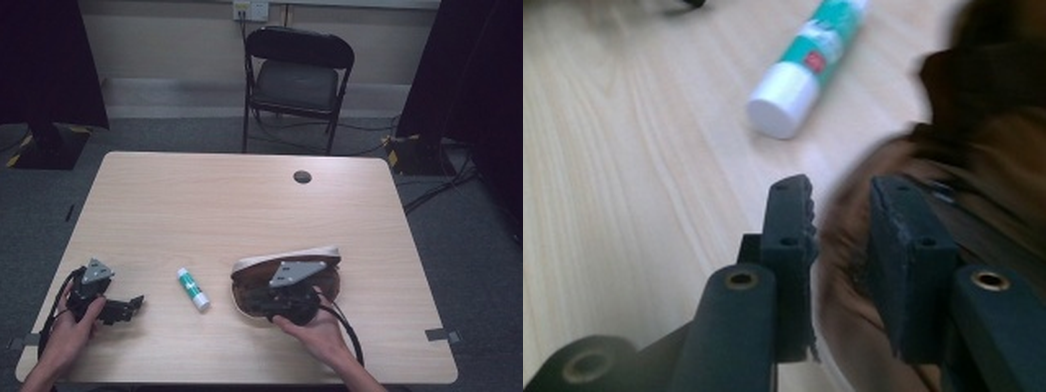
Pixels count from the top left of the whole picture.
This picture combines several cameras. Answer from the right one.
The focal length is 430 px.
**What distance separates the spot at <595, 200> from the camera?
Options: 20.9 centimetres | 10.7 centimetres**
20.9 centimetres

**Find the distance between the spot at <579, 280> and the camera.
Options: 32.1 centimetres | 18.5 centimetres | 10.7 centimetres | 55.4 centimetres**
18.5 centimetres

**what is distance of the spot at <591, 298> to the camera
Options: 29.3 centimetres | 47.6 centimetres | 11.1 centimetres | 18.0 centimetres**
18.0 centimetres

**Could you estimate how far the spot at <684, 188> is from the camera?
Options: 20.3 centimetres | 11.6 centimetres | 6.6 centimetres**
20.3 centimetres

**In this picture, how far from the camera is the spot at <851, 56>?
Options: 15.0 centimetres | 23.6 centimetres**
23.6 centimetres

**From this vantage point, how far off is the spot at <835, 96>?
Options: 5.6 centimetres | 11.1 centimetres | 2.8 centimetres | 22.1 centimetres**
22.1 centimetres

